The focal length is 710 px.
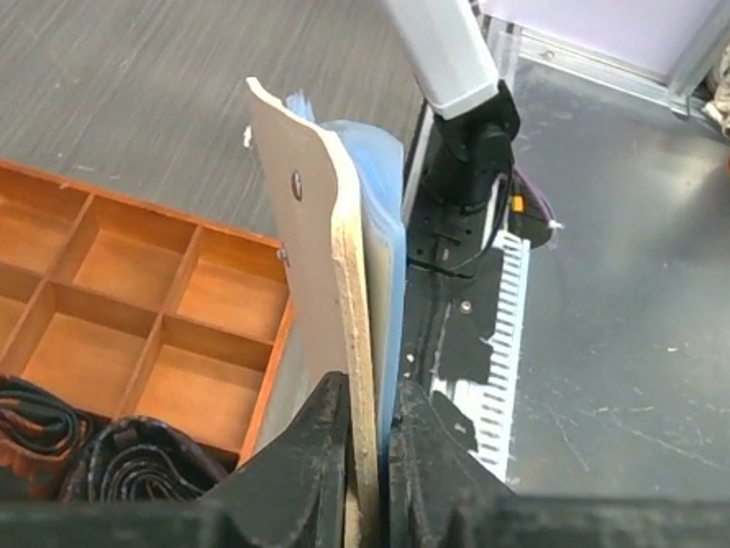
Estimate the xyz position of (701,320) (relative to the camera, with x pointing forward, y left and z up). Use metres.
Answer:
(0.666, -0.320, -0.045)

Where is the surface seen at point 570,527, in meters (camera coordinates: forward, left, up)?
(0.034, -0.010, -0.012)

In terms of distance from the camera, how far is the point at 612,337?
63.2 centimetres

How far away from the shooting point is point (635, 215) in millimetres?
732

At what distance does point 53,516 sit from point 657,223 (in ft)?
2.526

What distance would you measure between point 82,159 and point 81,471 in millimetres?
311

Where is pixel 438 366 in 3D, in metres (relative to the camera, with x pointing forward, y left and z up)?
(0.574, -0.060, -0.076)

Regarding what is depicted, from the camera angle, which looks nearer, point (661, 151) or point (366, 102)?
point (366, 102)

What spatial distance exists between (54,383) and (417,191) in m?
0.352

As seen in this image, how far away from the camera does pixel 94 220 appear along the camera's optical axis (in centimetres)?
55.8

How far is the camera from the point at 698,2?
800 millimetres

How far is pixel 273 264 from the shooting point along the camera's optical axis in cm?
56.7

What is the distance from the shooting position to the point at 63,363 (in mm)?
505

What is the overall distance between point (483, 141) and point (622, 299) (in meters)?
0.218

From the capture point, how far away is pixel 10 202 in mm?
568

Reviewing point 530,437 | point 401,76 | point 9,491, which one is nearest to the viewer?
point 9,491

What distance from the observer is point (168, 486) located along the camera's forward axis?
17.34 inches

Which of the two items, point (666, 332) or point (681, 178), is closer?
point (666, 332)

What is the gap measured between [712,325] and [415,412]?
0.635 metres

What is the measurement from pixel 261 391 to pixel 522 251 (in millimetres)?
306

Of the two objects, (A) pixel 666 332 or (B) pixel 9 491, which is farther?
(A) pixel 666 332

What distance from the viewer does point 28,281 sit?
50.5cm

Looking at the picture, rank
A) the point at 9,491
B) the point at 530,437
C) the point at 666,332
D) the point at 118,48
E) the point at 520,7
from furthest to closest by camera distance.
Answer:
the point at 520,7, the point at 118,48, the point at 666,332, the point at 530,437, the point at 9,491
